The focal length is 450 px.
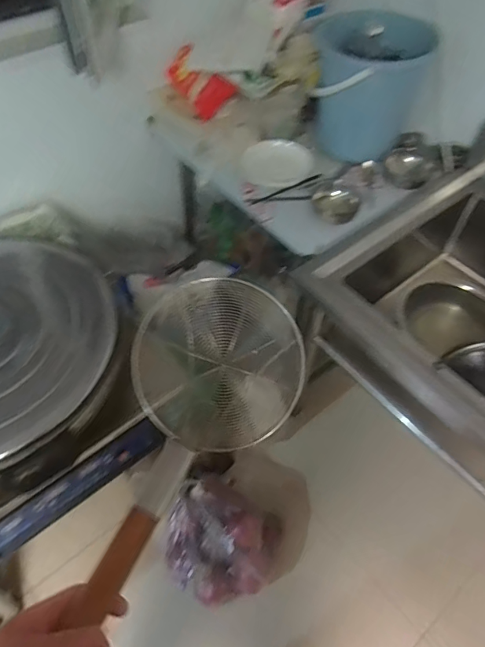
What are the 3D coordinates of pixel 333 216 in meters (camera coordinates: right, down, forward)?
(0.234, -0.274, 1.158)

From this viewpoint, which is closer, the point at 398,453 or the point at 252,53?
the point at 252,53

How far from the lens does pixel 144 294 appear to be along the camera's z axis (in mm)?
1495

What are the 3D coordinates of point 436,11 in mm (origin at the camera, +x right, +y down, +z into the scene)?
(505, -812, 1172)

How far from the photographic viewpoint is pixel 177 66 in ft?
4.59

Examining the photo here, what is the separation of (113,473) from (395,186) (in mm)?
1039

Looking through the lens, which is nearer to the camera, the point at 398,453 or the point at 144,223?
the point at 398,453

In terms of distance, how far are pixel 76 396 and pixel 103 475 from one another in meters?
0.26

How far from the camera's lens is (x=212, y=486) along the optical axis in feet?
4.62

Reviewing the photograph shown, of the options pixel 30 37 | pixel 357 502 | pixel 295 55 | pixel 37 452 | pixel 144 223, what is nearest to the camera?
pixel 37 452

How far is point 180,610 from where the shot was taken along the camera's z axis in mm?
1342

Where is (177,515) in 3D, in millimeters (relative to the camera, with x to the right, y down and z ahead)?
(-192, 571, 1342)

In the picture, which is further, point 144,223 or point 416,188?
point 144,223

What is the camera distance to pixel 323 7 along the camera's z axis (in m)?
1.33

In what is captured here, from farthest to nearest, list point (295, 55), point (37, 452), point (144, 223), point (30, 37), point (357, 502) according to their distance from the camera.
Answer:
point (144, 223)
point (357, 502)
point (295, 55)
point (30, 37)
point (37, 452)

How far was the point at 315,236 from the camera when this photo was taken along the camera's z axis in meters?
1.17

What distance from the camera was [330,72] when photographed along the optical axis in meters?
1.22

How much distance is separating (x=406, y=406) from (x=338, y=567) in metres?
0.63

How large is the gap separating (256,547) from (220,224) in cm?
112.8

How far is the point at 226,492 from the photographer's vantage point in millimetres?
1410

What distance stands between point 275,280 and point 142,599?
1.15 m

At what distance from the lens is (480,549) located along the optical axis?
1.40m

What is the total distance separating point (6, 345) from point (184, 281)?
708mm
